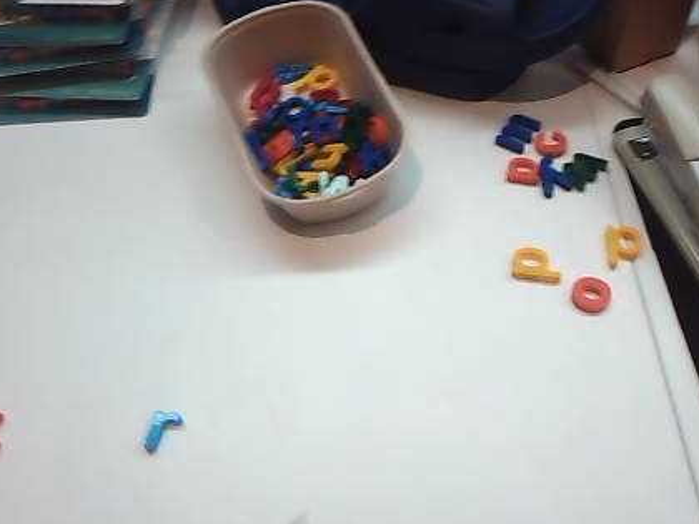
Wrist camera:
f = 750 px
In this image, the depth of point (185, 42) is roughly 661mm.
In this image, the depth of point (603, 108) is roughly 582mm.
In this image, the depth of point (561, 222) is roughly 519mm.
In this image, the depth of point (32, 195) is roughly 567mm.
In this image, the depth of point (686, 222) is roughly 496mm.
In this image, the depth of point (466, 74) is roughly 577mm.
